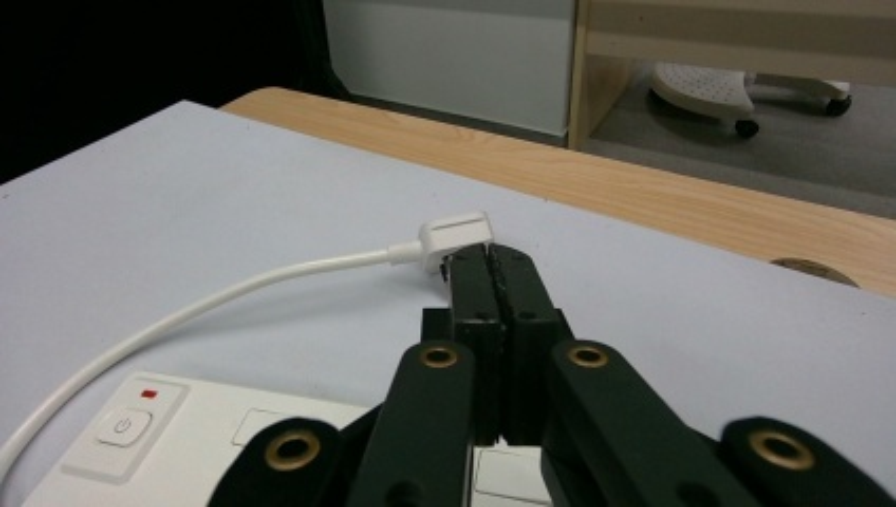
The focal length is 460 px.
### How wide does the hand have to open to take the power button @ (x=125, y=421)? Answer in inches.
0.5 inches

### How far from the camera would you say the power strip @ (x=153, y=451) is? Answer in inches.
6.4 inches

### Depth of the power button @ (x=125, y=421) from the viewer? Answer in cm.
17.0 centimeters

